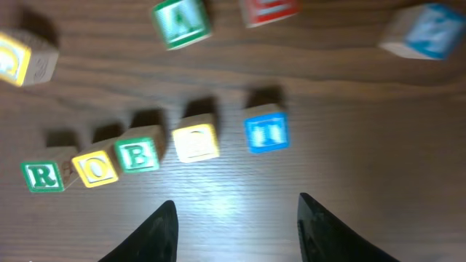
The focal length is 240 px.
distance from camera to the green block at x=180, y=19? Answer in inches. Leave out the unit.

6.2

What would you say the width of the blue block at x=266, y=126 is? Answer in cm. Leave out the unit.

3.3

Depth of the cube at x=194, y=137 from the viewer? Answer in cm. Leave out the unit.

18.7

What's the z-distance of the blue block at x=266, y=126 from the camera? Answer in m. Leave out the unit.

0.185

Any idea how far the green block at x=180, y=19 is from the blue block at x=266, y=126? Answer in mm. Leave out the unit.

99

